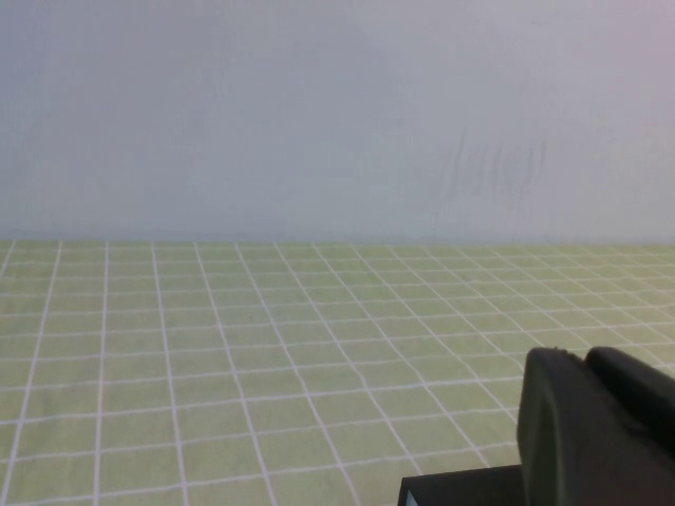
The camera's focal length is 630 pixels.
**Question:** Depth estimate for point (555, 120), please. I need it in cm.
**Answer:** Somewhere near 81.6 cm.

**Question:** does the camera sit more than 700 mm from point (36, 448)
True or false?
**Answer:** false

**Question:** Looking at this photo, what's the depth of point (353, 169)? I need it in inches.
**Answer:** About 30.2 in.

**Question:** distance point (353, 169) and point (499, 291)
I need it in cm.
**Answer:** Close to 22.4 cm.

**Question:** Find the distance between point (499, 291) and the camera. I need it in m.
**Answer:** Roughly 0.697 m from the viewpoint.

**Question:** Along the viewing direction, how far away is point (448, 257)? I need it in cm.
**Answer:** Around 78.9 cm.

